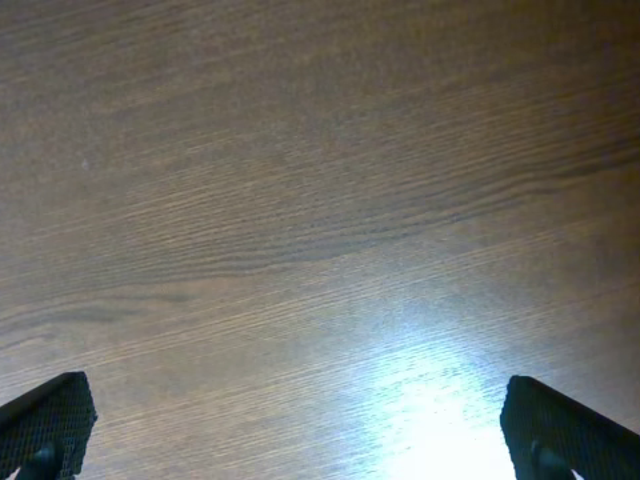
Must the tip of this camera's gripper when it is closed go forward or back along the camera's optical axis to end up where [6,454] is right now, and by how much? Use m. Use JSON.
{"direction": "back", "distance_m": 0.029}

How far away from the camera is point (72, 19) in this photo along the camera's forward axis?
26.7 cm

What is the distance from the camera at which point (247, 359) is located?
0.988 feet

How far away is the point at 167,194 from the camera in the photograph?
285 mm

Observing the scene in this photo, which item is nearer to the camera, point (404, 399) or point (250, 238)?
point (250, 238)

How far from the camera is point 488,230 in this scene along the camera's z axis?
0.310 m

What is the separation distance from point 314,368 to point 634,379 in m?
0.238

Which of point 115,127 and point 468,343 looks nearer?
point 115,127

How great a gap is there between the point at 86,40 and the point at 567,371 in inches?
15.98

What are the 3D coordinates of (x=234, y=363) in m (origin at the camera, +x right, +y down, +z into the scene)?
(-0.061, 0.086, 0.301)

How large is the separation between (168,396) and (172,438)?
0.101 feet

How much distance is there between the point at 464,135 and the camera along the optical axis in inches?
11.87

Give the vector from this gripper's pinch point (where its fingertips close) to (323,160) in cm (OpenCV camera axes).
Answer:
(0.8, -8.8, 19.8)

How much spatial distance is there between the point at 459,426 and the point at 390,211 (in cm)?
16.6

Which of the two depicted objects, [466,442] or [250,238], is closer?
[250,238]

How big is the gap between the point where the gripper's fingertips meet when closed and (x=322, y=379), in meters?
0.223

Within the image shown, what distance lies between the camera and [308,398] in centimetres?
30.8

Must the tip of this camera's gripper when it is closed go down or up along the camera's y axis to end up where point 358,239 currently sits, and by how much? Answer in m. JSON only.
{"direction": "up", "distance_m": 0.035}

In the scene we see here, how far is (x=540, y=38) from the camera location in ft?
0.987

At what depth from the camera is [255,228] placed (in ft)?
0.961

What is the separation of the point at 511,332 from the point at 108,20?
1.142 feet

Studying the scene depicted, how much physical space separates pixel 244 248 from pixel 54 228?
5.07 inches

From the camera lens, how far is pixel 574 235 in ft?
1.039

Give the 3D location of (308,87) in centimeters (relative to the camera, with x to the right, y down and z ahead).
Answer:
(-0.8, -10.2, 28.8)

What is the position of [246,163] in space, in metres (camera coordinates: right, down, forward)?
(-0.050, -0.051, 0.288)
